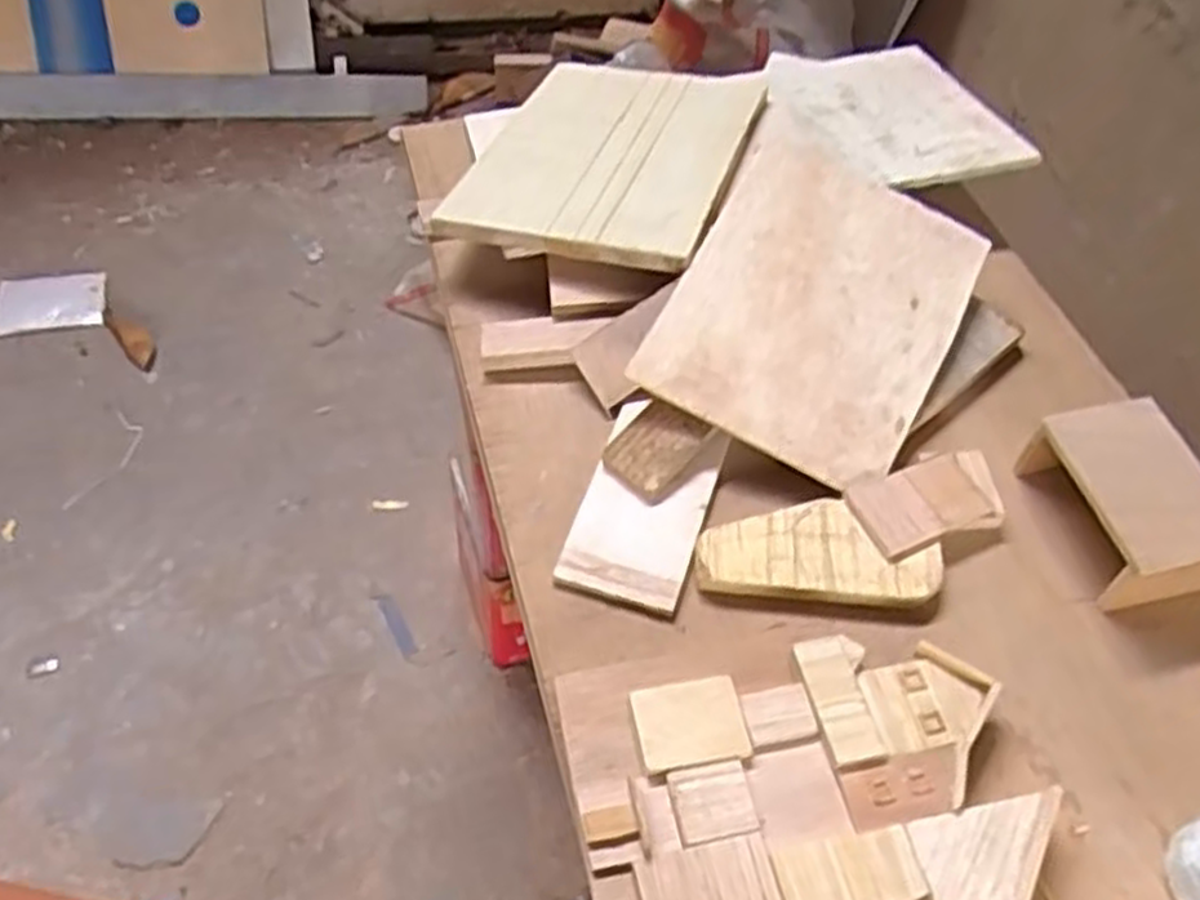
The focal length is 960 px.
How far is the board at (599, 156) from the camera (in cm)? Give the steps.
Edge pixels: (431, 229), (764, 84)
True span ≈ 34.1 cm
Apparent span = √((764 − 431)² + (229 − 84)²) = 363 px
Distance from the camera = focal length × true span ÷ apparent span = 960 × 34.1 ÷ 363 = 90.2 cm
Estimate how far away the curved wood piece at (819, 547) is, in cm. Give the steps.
Edge pixels: (697, 542), (944, 564)
True span ≈ 17.7 cm
Apparent span = √((944 − 697)² + (564 − 542)²) = 248 px
Distance from the camera = focal length × true span ÷ apparent span = 960 × 17.7 ÷ 248 = 68.5 cm
